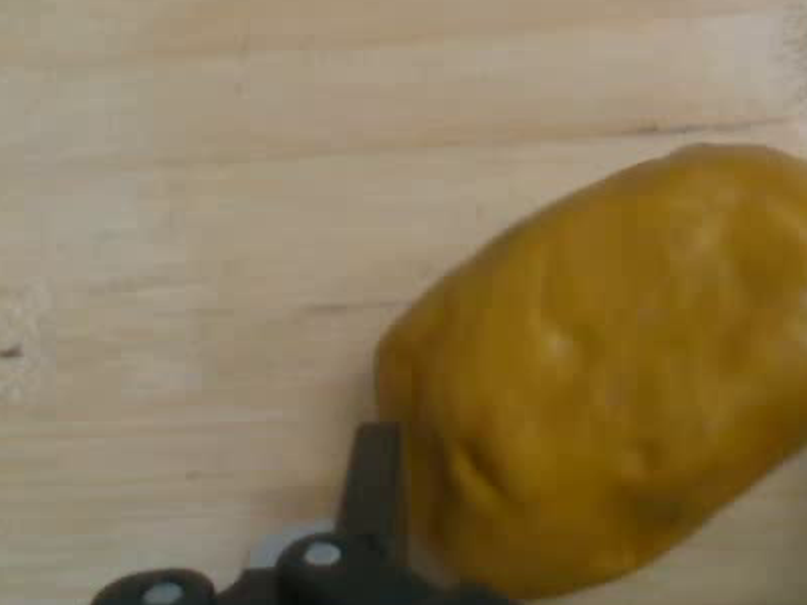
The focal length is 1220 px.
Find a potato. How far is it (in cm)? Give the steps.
Position in the image: (707, 309)
Opposite edges: (537, 213), (736, 493)
Apparent size = sqrt((736 - 537)^2 + (493 - 213)^2) = 344 px
Actual size ≈ 5.2 cm
Distance from the camera = focal length * actual size / apparent size = 1220 * 5.2 / 344 = 18.4 cm
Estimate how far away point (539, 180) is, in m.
0.244
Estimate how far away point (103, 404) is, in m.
0.241
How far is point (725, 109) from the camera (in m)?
0.243
